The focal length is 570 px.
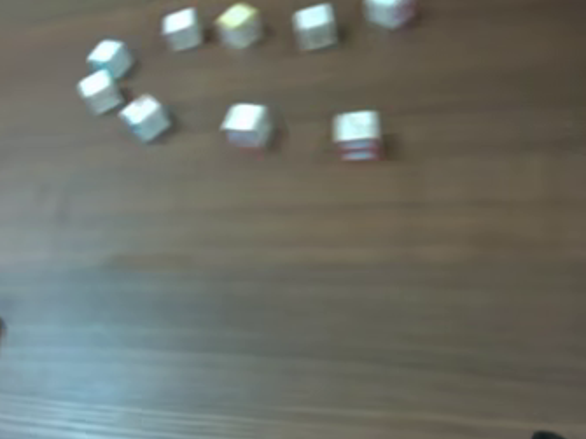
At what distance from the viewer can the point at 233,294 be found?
1.496 ft

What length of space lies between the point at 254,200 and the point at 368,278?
129mm

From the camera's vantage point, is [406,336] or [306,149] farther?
[306,149]

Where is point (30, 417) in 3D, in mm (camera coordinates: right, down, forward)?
(-211, 159, 431)

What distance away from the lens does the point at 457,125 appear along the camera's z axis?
504mm

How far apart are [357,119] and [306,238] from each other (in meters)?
0.110

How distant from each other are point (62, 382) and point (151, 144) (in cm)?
25.0

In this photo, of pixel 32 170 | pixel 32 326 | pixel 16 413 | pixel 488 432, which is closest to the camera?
pixel 488 432

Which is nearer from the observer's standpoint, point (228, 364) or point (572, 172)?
point (228, 364)

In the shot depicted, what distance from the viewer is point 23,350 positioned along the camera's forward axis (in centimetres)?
46.8

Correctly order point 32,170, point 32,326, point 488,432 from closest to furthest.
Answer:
1. point 488,432
2. point 32,326
3. point 32,170

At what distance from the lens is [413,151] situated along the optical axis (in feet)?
1.635

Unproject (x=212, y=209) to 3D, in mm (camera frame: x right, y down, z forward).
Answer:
(-73, -9, 510)

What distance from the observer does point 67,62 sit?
0.688m

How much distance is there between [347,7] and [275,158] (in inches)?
8.16

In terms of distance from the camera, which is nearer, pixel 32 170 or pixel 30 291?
pixel 30 291

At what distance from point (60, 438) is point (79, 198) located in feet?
0.776

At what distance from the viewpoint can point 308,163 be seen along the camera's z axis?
0.516 meters

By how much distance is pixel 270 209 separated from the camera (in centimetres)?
49.6

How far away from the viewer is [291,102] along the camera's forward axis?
0.563 meters

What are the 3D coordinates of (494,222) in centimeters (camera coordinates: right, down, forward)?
(15.2, 0.3, 44.4)

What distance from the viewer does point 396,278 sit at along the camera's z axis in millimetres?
435

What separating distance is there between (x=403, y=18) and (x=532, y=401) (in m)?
0.385
